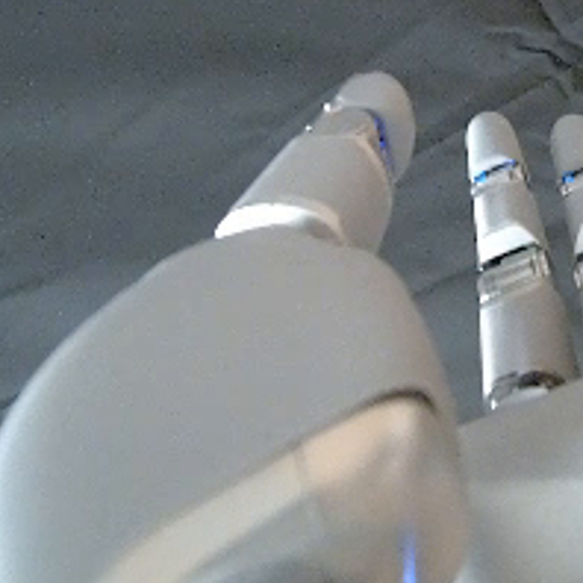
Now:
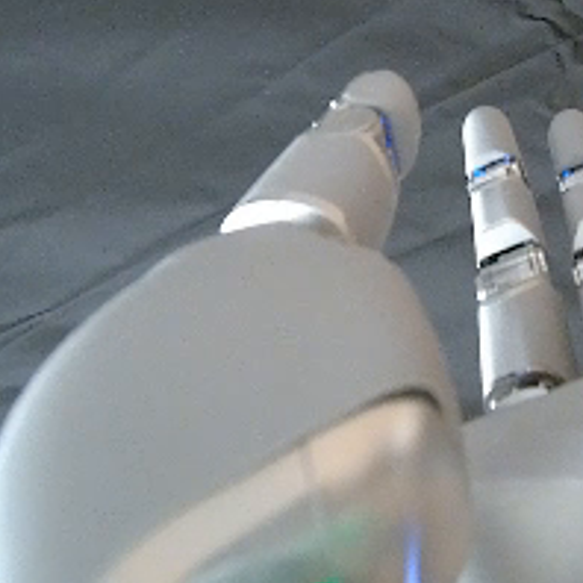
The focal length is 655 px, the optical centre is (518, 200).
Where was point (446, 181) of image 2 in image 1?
[450, 218]
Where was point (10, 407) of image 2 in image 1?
hidden
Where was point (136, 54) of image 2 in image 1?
[131, 113]
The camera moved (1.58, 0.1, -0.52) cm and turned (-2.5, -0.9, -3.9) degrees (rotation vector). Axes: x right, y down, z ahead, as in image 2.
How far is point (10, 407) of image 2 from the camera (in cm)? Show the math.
Match in image 1: hidden, so can't triangulate
Depth ≈ 67.5 cm
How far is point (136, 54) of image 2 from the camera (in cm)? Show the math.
Match in image 1: (131, 113)
Lens distortion: small, but non-square pixels can throw off triangulation
Depth ≈ 65.3 cm
